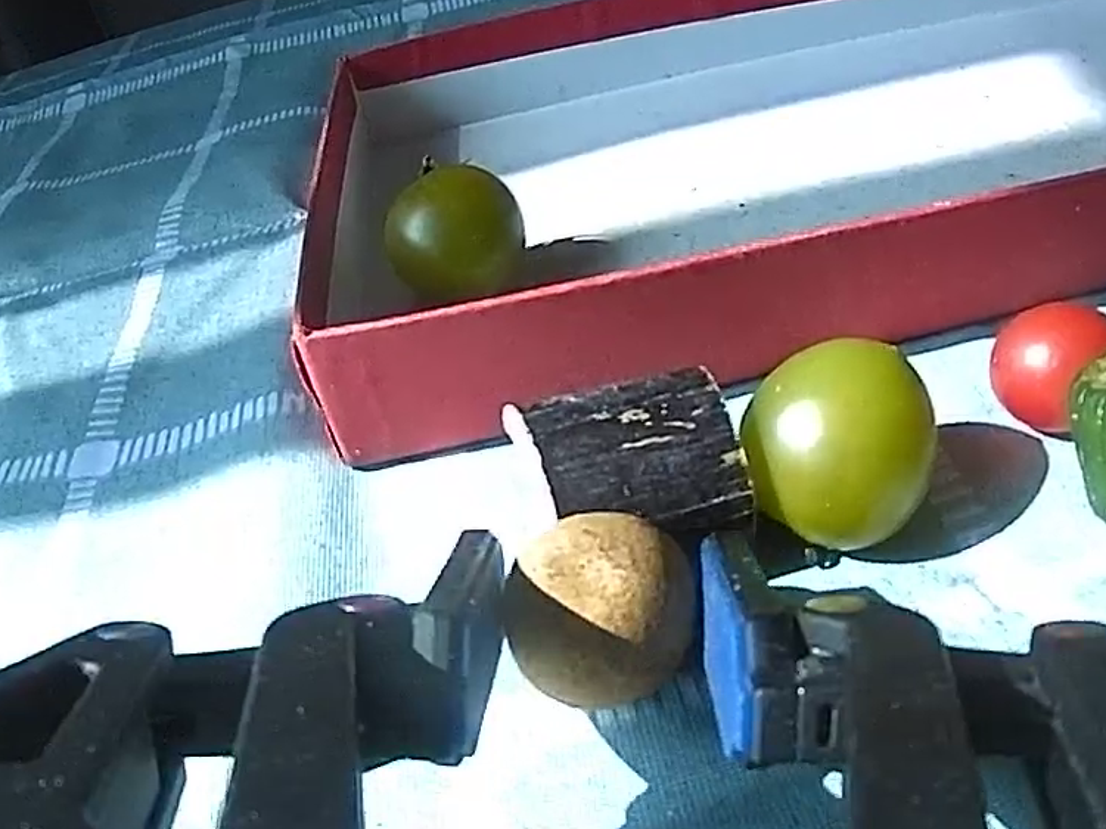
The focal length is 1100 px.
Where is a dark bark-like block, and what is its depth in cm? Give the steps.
Location: (637, 449)
Edges: (548, 485), (738, 442)
Apparent size = √((738 - 548)² + (485 - 442)²) = 195 px
True size ≈ 3.1 cm
Depth = focal length × true size / apparent size = 1100 × 3.1 / 195 = 17.5 cm
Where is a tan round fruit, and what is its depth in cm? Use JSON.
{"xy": [600, 608], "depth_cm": 14.0}
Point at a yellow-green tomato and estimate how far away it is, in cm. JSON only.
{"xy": [839, 441], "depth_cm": 17.3}
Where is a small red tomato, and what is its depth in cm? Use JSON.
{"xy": [1053, 360], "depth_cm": 19.5}
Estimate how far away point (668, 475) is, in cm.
16.8
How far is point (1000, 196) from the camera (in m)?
0.215
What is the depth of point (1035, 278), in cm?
23.0
